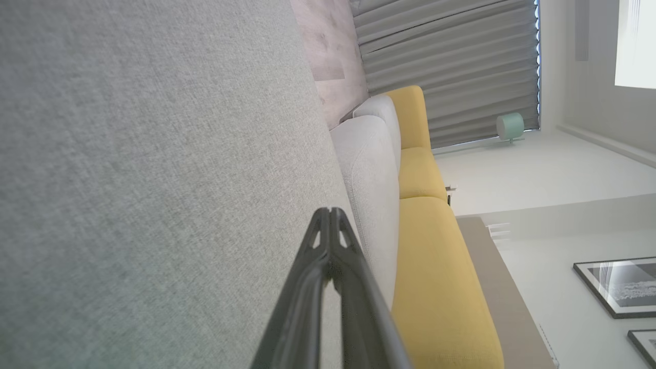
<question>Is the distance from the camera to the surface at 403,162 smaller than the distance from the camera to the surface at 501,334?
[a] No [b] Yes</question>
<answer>a</answer>
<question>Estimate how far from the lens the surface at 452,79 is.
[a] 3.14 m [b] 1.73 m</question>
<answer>a</answer>
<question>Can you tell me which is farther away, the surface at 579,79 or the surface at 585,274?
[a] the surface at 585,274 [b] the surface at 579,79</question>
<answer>b</answer>
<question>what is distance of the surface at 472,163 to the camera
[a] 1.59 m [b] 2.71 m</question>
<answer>b</answer>
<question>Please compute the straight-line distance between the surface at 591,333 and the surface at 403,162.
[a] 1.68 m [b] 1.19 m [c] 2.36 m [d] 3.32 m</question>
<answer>a</answer>
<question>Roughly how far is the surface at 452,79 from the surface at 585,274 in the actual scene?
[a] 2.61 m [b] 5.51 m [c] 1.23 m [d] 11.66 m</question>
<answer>a</answer>
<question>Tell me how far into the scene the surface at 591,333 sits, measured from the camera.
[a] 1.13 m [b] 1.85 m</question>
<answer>a</answer>
